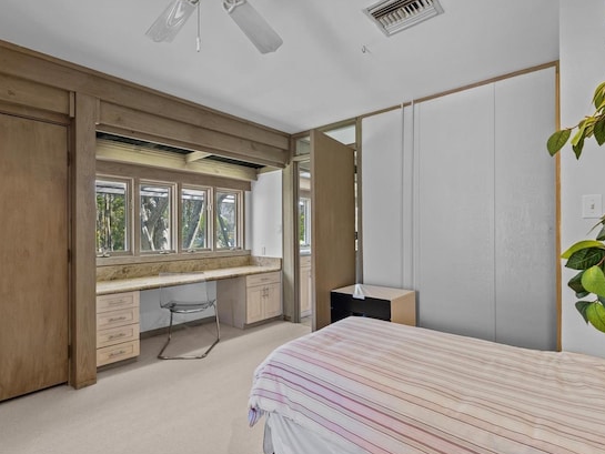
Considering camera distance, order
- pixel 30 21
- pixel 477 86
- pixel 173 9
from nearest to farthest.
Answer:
pixel 173 9 < pixel 30 21 < pixel 477 86

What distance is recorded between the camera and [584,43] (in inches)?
72.7

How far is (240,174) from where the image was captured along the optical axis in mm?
4911

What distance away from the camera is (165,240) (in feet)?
13.9

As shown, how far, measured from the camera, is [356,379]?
4.97 ft

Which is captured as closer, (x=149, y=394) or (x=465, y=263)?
(x=149, y=394)

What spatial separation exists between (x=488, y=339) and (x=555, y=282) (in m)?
0.70

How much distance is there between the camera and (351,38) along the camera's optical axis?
2274 millimetres

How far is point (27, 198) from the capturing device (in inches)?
94.8

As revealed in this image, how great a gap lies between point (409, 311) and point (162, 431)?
2.25 metres

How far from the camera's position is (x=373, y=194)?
368cm

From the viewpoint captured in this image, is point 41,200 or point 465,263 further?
point 465,263

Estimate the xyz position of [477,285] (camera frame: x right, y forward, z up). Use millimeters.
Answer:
(1522, 3000, -514)

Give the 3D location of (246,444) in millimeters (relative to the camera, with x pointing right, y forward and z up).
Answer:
(-337, 1970, -1301)

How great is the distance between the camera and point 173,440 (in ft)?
6.47

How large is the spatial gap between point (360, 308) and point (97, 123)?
2.81 metres

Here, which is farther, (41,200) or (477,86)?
(477,86)

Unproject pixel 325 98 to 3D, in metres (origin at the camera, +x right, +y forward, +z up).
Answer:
(0.22, 3.29, 1.27)

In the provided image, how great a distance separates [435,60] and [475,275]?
71.8 inches

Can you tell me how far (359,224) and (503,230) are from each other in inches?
54.1

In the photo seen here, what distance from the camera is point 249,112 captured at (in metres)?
3.64

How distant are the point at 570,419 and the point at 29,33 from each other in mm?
3473

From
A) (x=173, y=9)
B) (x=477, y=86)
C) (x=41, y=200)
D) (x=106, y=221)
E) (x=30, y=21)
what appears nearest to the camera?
(x=173, y=9)
